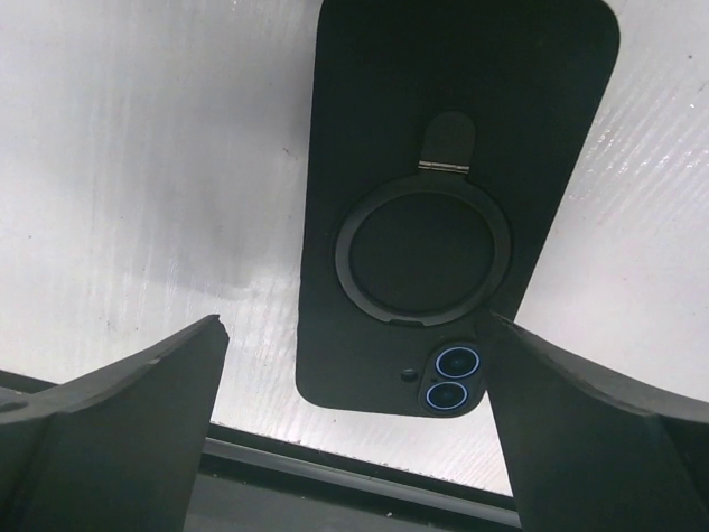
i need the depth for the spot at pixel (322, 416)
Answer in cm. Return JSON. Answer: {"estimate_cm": 19.6}
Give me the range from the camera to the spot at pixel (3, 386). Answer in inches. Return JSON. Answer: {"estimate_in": 7.5}
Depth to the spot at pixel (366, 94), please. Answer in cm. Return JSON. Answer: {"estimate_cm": 11.5}
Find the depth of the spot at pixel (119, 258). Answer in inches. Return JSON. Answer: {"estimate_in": 6.1}
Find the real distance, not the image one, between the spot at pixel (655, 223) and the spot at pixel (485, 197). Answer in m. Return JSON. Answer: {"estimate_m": 0.064}
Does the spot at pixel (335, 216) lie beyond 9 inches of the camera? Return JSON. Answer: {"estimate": false}
